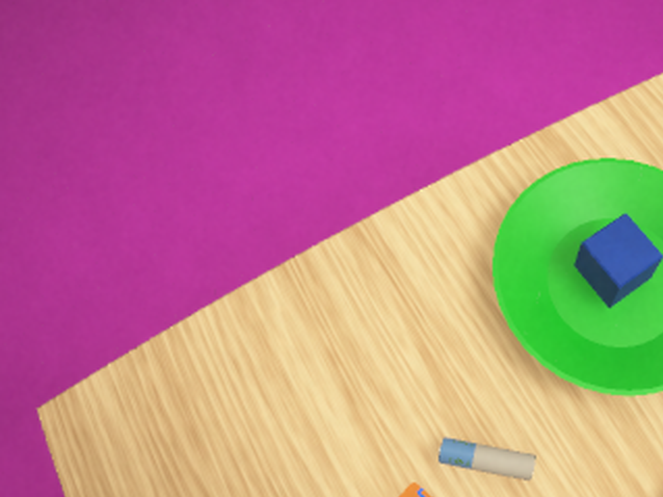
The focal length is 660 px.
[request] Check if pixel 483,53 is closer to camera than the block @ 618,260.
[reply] No
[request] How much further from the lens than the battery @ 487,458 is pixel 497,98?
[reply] 3.6 feet
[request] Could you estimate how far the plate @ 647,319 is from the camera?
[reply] 1.1 feet
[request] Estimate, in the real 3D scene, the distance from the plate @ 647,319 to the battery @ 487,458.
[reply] 0.4 feet
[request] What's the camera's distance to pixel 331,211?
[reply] 4.5 feet
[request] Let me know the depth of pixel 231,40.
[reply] 5.4 feet
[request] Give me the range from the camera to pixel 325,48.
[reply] 5.2 feet
